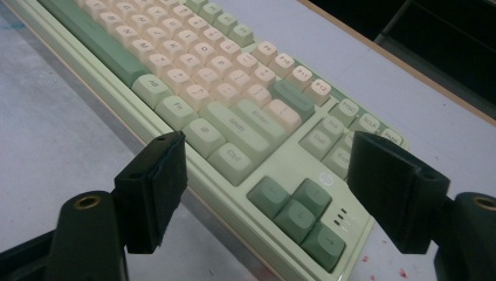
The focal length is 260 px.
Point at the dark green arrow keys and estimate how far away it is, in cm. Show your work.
Pixel: (298, 211)
Edge pixels: (266, 177), (343, 247)
Size in pixels = sqrt((343 - 266)**2 + (247 - 177)**2) = 104 px
Actual size ~ 5.4 cm
Distance from the camera = focal length * actual size / size in pixels = 260 * 5.4 / 104 = 13.5 cm
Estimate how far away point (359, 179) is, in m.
0.09
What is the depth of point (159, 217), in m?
0.07
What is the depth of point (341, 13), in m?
1.58
